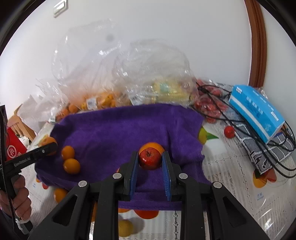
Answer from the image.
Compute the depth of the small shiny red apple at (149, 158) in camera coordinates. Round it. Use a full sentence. The estimated depth of the small shiny red apple at (149, 158) from the camera is 4in.
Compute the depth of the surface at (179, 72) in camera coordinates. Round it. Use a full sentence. The estimated depth of the surface at (179, 72) from the camera is 8in.
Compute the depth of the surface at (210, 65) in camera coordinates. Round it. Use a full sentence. The estimated depth of the surface at (210, 65) from the camera is 14in.
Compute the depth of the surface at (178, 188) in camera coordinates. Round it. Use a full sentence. The estimated depth of the surface at (178, 188) from the camera is 3in.
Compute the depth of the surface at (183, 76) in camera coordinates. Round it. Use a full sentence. The estimated depth of the surface at (183, 76) from the camera is 8in.
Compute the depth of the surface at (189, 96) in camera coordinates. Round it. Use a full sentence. The estimated depth of the surface at (189, 96) from the camera is 9in.
